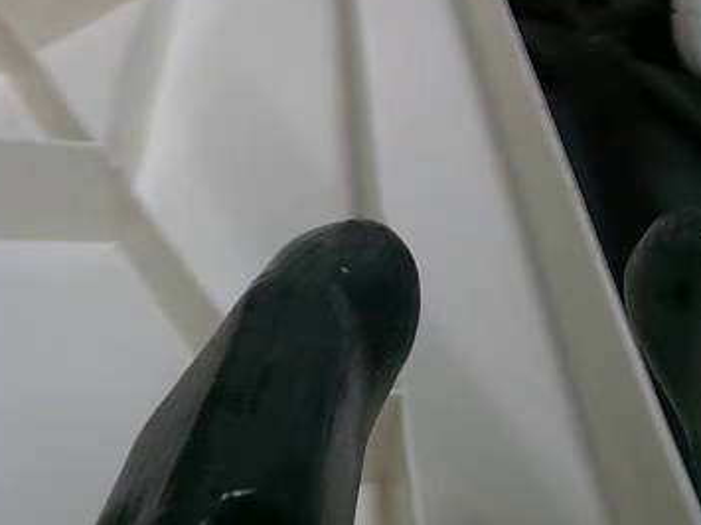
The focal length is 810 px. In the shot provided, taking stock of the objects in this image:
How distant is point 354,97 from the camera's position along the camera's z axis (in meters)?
0.223

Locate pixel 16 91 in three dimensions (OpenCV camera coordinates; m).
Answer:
(-0.081, -0.042, 0.206)

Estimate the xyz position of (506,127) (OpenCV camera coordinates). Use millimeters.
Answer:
(44, -38, 221)

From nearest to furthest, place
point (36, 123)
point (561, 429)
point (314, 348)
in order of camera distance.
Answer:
point (314, 348) → point (561, 429) → point (36, 123)

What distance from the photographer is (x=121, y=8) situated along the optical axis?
9.31 inches

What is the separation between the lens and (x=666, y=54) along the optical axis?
9.69 inches

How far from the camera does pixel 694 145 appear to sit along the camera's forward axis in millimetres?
260

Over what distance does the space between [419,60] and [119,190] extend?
10.6 cm

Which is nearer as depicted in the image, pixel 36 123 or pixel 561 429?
pixel 561 429

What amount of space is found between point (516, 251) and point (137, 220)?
0.085 meters

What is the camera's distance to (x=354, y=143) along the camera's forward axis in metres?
0.211

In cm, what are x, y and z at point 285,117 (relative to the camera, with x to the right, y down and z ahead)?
(-1.7, -3.8, 21.3)

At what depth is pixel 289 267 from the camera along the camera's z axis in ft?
0.269

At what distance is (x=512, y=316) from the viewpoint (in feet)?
0.561

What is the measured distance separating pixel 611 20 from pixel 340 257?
0.646 ft

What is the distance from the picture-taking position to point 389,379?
9.2 centimetres

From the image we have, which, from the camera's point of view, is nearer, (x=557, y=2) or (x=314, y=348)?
(x=314, y=348)

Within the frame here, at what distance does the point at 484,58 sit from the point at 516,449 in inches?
5.28

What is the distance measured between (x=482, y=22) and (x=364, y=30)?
0.122 feet

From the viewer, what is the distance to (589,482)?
0.142 meters

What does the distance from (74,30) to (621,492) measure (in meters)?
0.182

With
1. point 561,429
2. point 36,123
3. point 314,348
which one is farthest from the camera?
point 36,123
